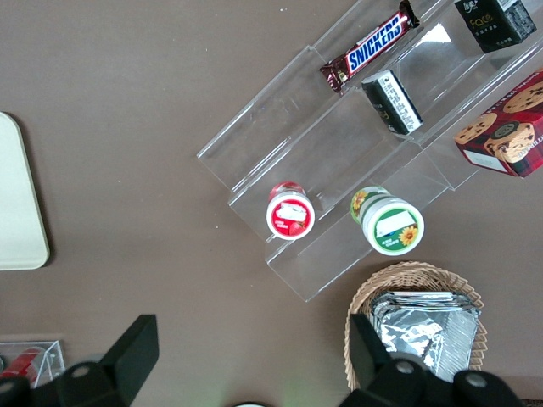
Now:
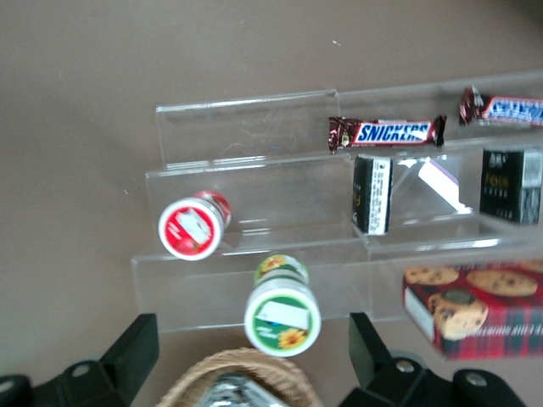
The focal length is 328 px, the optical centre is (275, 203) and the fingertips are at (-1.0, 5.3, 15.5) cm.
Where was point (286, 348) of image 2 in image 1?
[409, 243]
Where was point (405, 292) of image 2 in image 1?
[465, 152]
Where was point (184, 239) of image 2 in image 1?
[291, 225]
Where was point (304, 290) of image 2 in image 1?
[394, 200]
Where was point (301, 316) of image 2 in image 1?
[405, 216]
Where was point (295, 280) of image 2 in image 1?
[383, 198]
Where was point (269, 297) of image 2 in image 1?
[376, 220]
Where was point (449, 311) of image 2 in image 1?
[504, 144]
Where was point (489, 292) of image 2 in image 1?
[526, 109]
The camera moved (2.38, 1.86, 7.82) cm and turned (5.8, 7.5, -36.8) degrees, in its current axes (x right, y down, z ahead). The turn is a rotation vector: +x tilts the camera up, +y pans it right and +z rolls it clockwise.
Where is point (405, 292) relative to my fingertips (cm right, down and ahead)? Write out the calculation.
Match in image 1: (465, 152)
Lens distortion: small
With the camera's turn undone = (465, 152) rotated by (-5.8, -7.5, 36.8) degrees = (398, 289)
Parallax in x = 398 − 405 = -7 px, too small to triangulate
Depth ≈ 30.5 cm
Right of the camera = (x − centre x) × depth / focal length = (405 − 275) × 30.5 / 328 = 12.1 cm
Down from the camera = (y − centre y) × depth / focal length = (292 − 203) × 30.5 / 328 = 8.3 cm
From the fingertips = (right, down, depth) − fingertips = (12.1, 8.3, 30.5) − (-1.0, 5.3, 15.5) = (13.1, 3.0, 15.0) cm
Between the fingers? no
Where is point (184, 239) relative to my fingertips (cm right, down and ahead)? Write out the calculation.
Match in image 1: (291, 225)
Lens distortion: small
With the camera's turn undone = (291, 225) rotated by (-5.8, -7.5, 36.8) degrees = (224, 249)
Parallax in x = 224 − 184 = 40 px
Pixels from centre = 224 − 275 = -51 px
Depth = (focal length × move right − pixels from centre × move ahead) / parallax = (328 × 2.38 − (-51) × 7.82) / 40 = (780.64 − (-398.82)) / 40 = 1179.46 / 40 = 29.5 cm
Right of the camera = (x − centre x) × depth / focal length = (184 − 275) × 29.5 / 328 = -8.2 cm
Down from the camera = (y − centre y) × depth / focal length = (239 − 203) × 29.5 / 328 = 3.2 cm
From the fingertips = (right, down, depth) − fingertips = (-8.2, 3.2, 29.5) − (-1.0, 5.3, 15.5) = (-7.2, -2.1, 14.0) cm
Between the fingers? no
